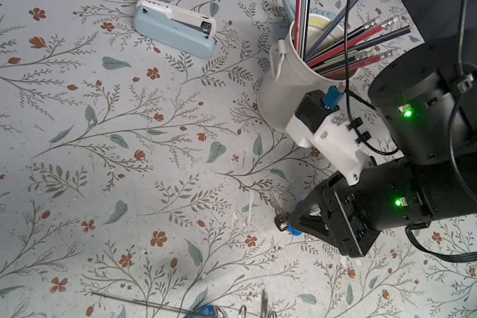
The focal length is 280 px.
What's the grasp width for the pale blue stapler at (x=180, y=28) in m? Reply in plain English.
Just about 0.050 m.

